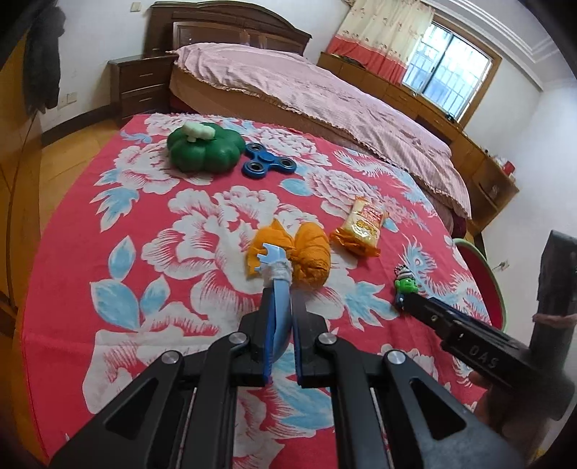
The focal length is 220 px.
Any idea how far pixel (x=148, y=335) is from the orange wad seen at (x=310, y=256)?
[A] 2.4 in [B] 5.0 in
[B] 5.0 in

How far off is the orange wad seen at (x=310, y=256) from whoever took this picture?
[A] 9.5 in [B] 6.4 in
[B] 6.4 in

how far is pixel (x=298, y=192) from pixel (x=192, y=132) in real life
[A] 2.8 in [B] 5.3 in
[B] 5.3 in

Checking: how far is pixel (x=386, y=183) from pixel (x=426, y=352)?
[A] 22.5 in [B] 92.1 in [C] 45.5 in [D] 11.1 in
[D] 11.1 in

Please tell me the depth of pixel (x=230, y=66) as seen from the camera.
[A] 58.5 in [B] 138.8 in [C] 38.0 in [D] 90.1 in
[C] 38.0 in

